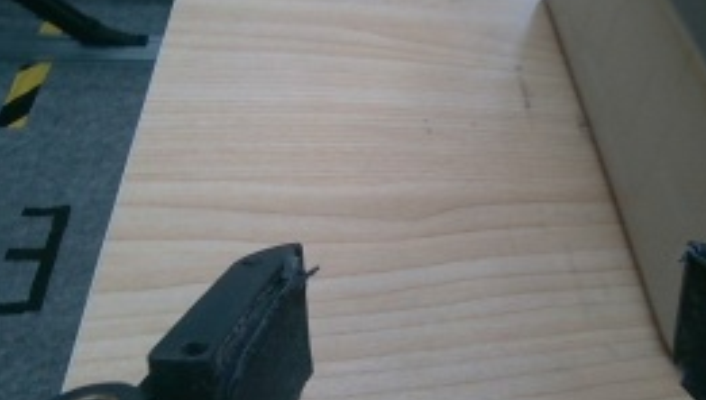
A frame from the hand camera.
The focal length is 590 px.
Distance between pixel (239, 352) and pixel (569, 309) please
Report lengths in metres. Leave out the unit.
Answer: 0.128
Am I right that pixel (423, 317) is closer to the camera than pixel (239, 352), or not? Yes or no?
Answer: no
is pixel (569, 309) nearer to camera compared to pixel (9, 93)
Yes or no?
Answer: yes
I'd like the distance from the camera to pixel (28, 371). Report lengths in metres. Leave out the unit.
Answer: 0.758
